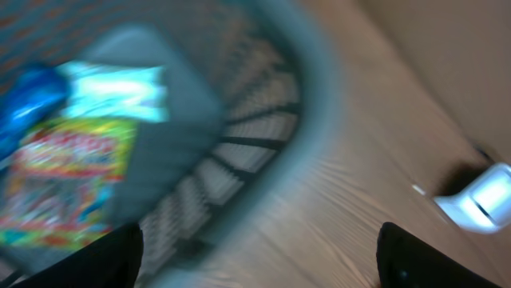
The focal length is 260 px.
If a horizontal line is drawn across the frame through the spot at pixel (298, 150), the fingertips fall below it.
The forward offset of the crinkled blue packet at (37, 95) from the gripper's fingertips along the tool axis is 24 centimetres.
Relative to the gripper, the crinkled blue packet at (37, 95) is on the left.
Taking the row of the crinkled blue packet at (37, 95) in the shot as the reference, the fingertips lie below it.
